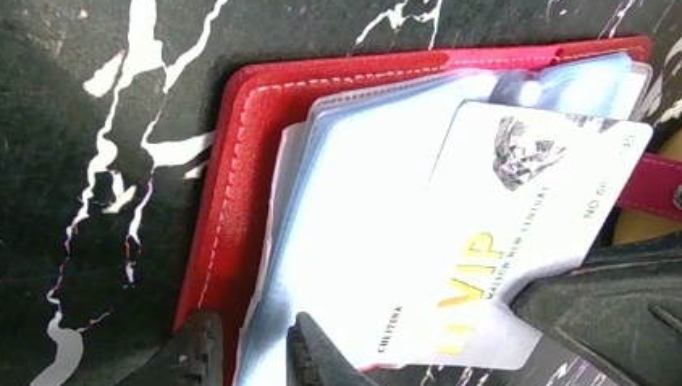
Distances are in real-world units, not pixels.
- distance from the point at (2, 0) to the point at (154, 320): 7.3 cm
- distance from camera to the point at (404, 50): 14.7 cm
- Euclidean distance the point at (183, 218) to the point at (151, 209): 0.8 cm
- measured depth of the point at (390, 50): 14.4 cm
- the point at (2, 0) observed depth: 8.5 cm
- depth to the point at (154, 320): 13.7 cm
